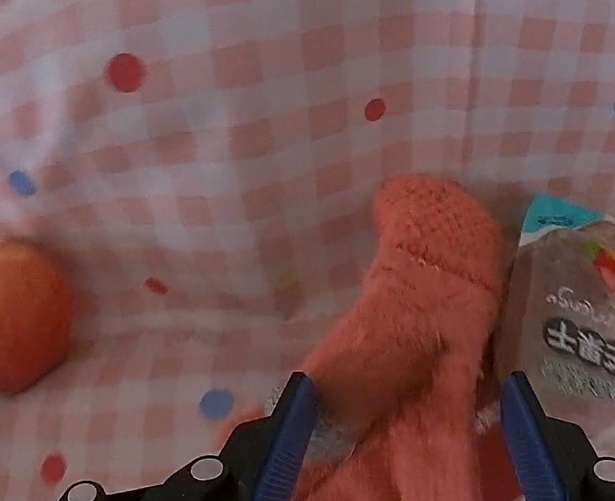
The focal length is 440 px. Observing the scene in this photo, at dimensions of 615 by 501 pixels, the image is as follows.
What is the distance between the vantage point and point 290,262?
0.204m

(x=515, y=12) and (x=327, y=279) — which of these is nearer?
(x=515, y=12)

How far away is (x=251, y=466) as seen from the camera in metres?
0.081

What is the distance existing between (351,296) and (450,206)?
0.072 m

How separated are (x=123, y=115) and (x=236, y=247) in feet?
0.248

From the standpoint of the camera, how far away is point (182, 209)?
0.181 metres

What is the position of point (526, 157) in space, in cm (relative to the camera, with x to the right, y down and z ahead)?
(10.3, -4.7, 19.1)

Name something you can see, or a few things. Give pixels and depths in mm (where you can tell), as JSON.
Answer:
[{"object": "pink checked chair cover", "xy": [257, 72], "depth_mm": 145}, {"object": "orange knitted glove", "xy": [415, 381], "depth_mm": 115}, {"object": "red apple", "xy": [2, 327]}, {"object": "clear snack wrapper", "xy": [595, 338]}]

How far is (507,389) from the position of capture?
4.05 inches

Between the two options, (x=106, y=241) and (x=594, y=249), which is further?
(x=106, y=241)

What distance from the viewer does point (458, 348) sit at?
0.115 meters

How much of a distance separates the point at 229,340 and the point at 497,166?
15.2 centimetres

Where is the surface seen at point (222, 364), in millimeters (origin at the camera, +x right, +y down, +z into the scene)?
(-39, 49, 188)

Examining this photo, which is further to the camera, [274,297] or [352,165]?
[274,297]

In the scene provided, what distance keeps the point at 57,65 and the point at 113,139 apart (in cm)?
3.8

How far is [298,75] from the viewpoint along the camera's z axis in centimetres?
14.9

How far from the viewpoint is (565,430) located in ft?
0.258

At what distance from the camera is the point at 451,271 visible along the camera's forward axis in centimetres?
15.5
